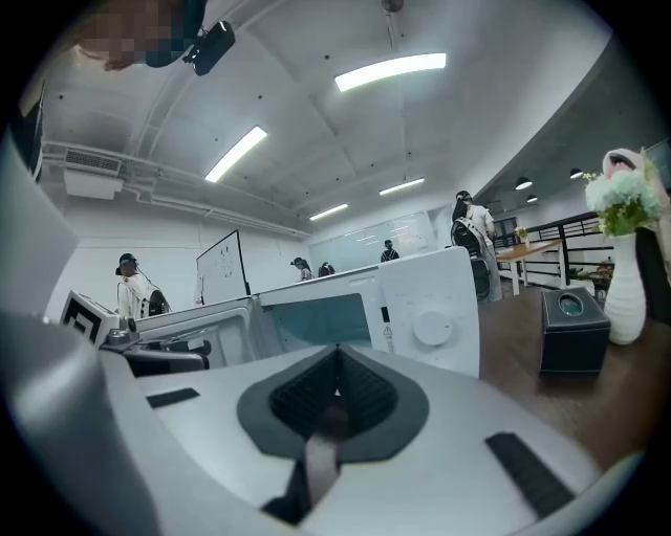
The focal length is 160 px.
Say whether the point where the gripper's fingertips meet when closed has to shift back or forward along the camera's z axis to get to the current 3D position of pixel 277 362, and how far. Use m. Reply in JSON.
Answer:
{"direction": "back", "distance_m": 0.028}

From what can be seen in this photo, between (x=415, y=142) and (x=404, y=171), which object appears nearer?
(x=415, y=142)

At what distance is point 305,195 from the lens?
502.4 centimetres

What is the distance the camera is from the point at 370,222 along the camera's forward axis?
512.6 centimetres

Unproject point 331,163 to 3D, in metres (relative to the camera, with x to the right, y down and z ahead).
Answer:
(-0.174, -2.745, 3.724)

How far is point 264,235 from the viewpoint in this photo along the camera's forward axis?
4.700m

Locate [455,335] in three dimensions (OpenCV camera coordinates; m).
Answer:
(0.123, 0.071, 0.136)

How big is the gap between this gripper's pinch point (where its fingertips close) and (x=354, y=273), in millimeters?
137

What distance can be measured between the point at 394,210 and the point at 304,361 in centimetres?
544.3

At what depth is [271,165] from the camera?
3.259 meters

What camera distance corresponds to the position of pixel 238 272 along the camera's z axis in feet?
5.088

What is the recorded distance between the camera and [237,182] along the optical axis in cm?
338.5

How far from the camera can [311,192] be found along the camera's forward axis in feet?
16.115

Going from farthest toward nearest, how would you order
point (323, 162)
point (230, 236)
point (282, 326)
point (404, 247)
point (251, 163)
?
point (404, 247), point (323, 162), point (251, 163), point (230, 236), point (282, 326)

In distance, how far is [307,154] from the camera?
320.2 centimetres

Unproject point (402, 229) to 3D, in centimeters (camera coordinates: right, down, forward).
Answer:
(202.4, -121.6, 476.4)

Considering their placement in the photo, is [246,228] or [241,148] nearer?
[241,148]

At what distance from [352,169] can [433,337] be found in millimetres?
4927

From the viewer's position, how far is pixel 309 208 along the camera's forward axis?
562.2 centimetres

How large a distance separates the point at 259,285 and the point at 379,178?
4.879 meters

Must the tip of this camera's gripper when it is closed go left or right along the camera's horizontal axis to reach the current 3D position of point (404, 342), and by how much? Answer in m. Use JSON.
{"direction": "right", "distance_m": 0.085}

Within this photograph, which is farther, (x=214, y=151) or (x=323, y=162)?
(x=323, y=162)

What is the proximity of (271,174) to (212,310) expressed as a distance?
4393 millimetres

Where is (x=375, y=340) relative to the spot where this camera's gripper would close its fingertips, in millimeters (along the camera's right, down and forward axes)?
(63, 57, 117)

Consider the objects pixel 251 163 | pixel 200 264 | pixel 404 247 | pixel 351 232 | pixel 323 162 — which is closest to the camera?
pixel 200 264

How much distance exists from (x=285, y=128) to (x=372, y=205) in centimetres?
353.9

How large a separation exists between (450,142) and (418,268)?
5.381 m
